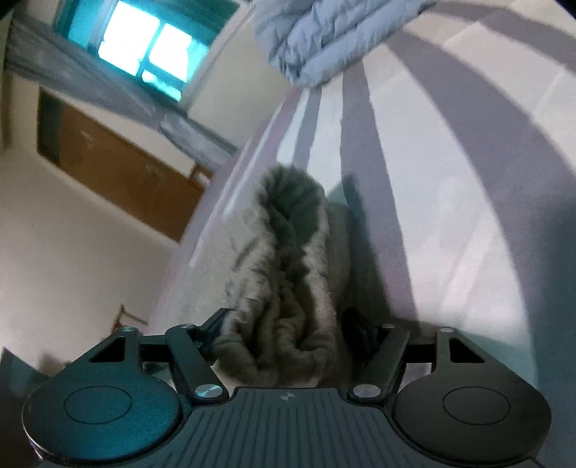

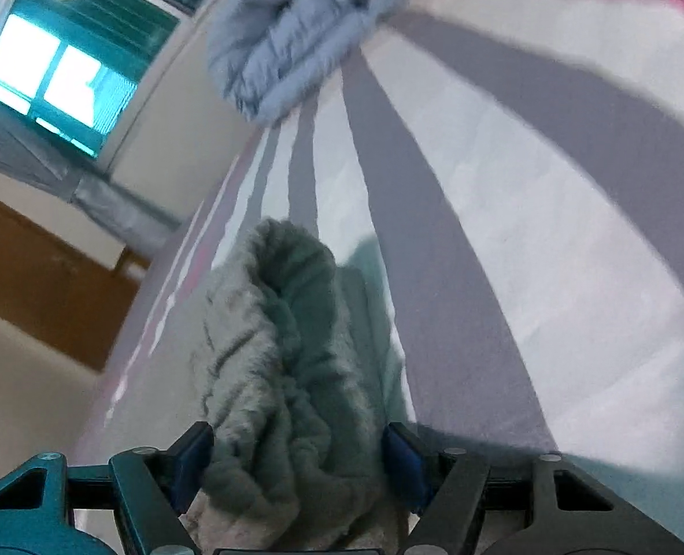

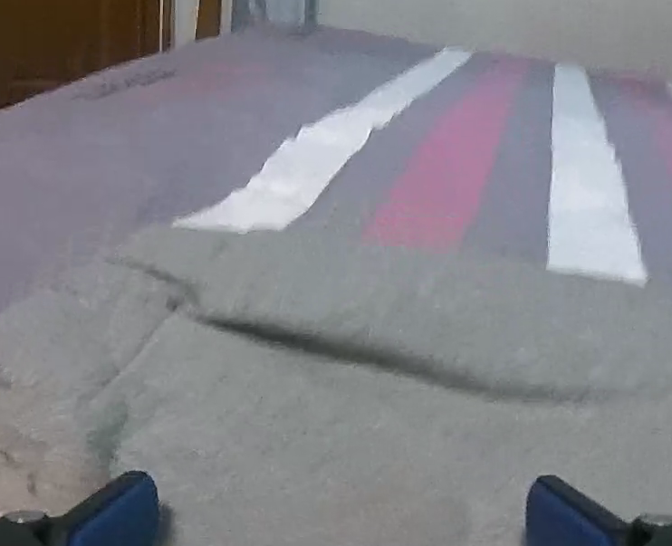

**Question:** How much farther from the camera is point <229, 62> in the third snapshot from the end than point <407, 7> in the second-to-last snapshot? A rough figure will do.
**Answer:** 63 centimeters

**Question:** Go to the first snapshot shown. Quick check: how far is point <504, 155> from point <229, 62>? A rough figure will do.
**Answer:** approx. 155 centimeters

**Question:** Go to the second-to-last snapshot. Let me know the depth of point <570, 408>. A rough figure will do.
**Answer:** approx. 12 centimeters

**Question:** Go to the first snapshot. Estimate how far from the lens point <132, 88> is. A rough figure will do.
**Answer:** approx. 124 centimeters

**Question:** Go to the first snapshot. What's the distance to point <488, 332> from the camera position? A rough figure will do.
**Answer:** approx. 7 centimeters

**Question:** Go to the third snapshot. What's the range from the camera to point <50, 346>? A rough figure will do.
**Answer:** approx. 19 centimeters

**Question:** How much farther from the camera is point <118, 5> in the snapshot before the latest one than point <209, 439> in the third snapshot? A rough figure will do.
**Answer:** 119 centimeters

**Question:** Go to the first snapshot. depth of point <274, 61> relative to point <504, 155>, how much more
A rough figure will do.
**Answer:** approx. 40 centimeters

